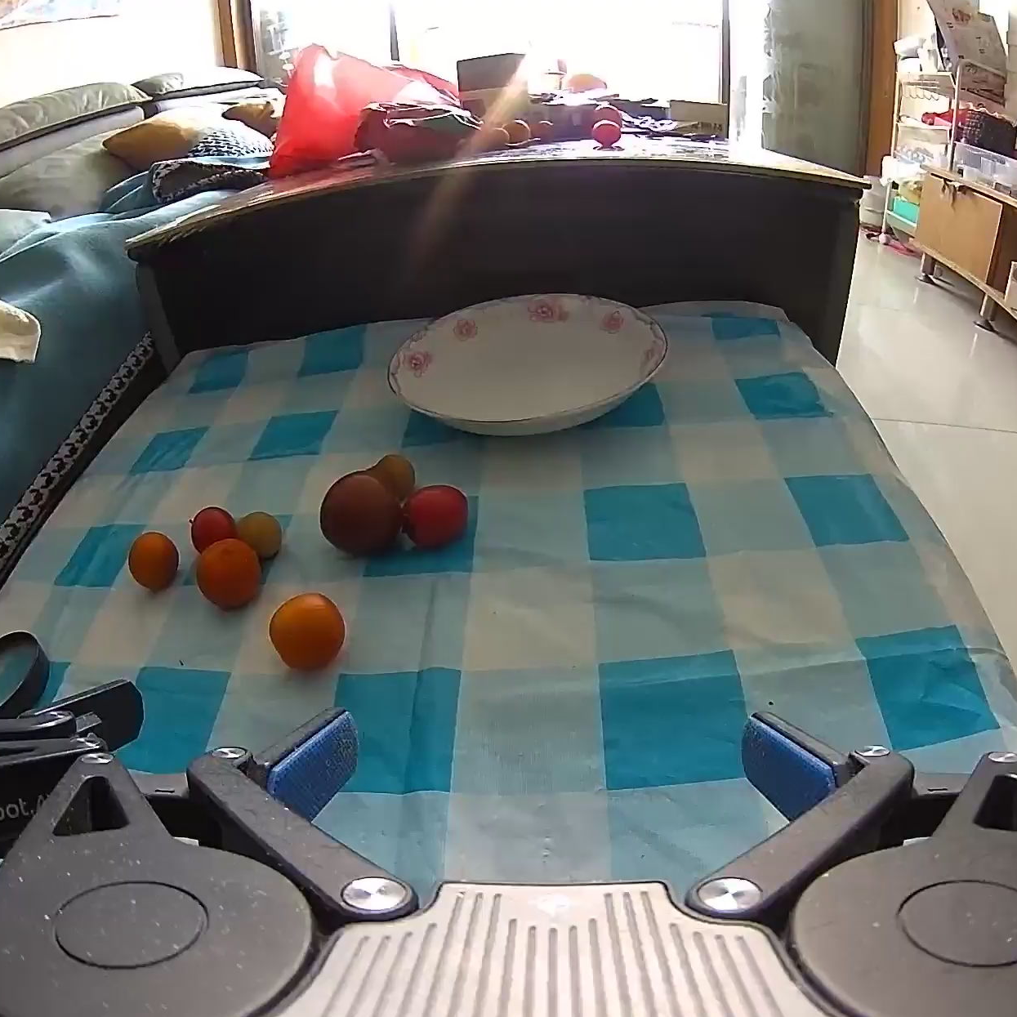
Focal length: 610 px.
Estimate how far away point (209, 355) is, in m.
0.462
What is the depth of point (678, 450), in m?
0.331
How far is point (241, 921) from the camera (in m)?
0.046
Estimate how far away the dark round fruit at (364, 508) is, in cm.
28.9
